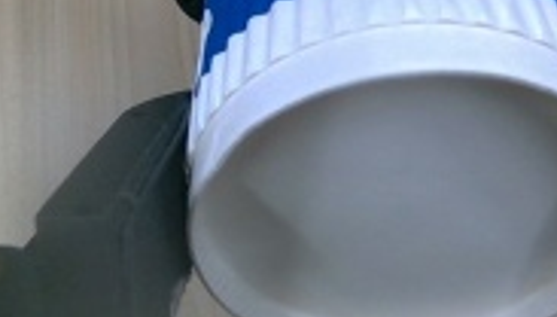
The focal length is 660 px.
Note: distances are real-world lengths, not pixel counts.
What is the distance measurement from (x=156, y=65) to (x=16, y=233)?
74mm

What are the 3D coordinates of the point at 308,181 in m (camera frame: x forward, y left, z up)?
(0.077, -0.004, -0.002)

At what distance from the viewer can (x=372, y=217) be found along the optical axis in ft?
0.264

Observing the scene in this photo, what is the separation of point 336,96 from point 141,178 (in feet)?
0.081

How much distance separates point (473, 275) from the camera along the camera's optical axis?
0.086 metres

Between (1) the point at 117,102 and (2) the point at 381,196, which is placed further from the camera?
(1) the point at 117,102

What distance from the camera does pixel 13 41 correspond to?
0.256m

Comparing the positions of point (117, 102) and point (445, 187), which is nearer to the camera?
point (445, 187)

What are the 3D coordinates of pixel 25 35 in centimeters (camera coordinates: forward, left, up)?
(25.7, 9.5, 4.7)

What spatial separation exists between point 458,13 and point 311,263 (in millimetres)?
37

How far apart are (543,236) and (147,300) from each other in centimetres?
4.8

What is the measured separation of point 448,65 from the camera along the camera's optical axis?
64mm

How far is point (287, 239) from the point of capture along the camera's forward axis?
3.26 inches

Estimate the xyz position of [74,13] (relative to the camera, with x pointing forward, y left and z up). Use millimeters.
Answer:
(258, 78, 56)

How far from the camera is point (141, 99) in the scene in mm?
243

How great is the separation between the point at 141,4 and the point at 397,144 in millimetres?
203

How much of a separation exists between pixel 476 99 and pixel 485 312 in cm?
3.5

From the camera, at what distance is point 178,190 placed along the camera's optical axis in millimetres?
85

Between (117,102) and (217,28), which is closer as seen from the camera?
(217,28)

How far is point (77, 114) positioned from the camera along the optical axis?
0.244 metres

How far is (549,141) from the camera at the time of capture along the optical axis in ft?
0.236
